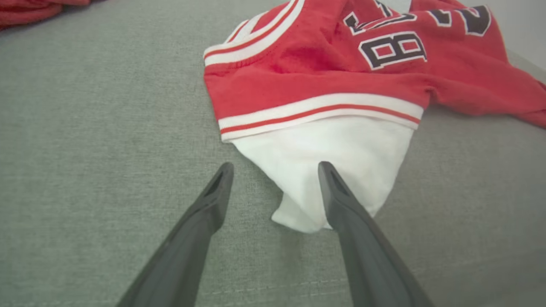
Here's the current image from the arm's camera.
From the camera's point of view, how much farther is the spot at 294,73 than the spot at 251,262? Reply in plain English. That's about 4.5 centimetres.
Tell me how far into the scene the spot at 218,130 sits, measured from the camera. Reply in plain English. That's 15.1 centimetres.
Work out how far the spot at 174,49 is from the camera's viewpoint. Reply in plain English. About 19.5 centimetres.
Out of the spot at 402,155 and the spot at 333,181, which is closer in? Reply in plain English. The spot at 333,181, it seems.
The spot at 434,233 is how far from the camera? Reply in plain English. Its depth is about 14.1 centimetres.
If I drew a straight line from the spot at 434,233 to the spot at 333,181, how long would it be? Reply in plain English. 10.6 centimetres
